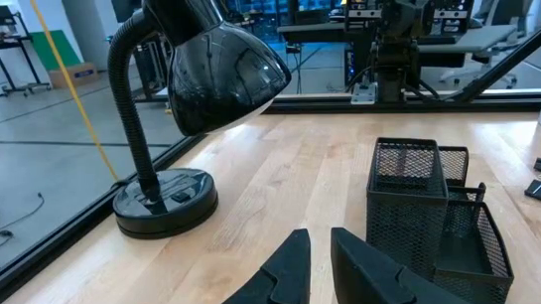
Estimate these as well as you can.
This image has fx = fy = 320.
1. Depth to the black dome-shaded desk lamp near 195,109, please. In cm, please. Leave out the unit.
29.4
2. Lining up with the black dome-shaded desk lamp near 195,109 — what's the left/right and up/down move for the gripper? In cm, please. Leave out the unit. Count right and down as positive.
(-9.5, -1.7)
